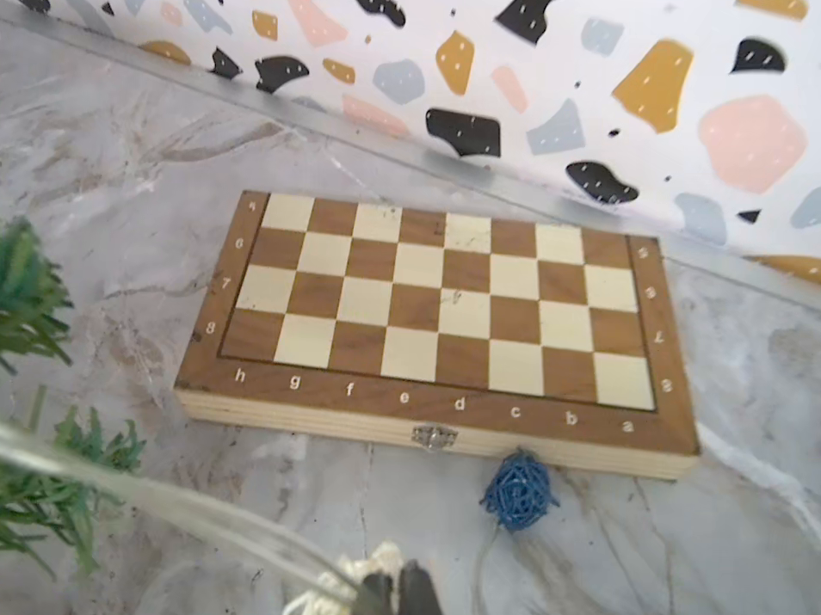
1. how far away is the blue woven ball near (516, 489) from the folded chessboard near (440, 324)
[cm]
approx 8.0 cm
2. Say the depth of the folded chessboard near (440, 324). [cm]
Estimated at 28.9 cm.
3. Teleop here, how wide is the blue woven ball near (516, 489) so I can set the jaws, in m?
The blue woven ball near (516, 489): about 0.033 m.
